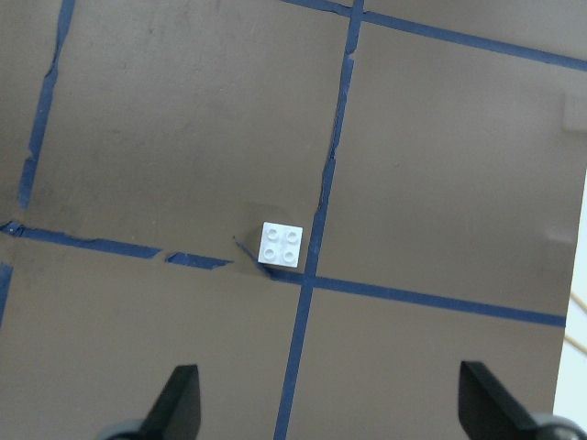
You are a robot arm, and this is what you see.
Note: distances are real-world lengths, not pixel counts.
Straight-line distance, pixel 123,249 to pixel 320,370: 0.189 m.
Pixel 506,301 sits 0.375 m from the camera.
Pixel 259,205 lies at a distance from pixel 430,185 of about 0.151 m.
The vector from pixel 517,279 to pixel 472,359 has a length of 0.082 m.
